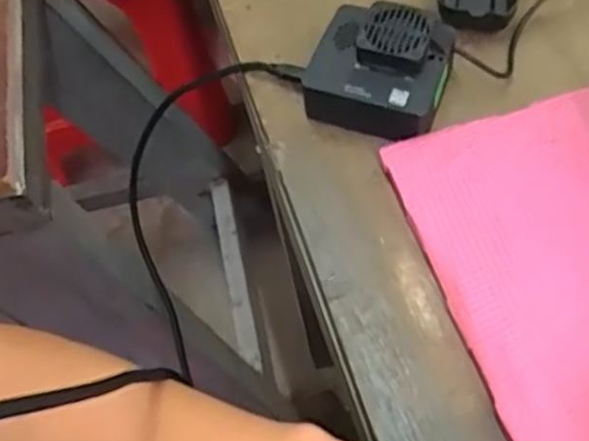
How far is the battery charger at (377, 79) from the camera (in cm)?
42.1
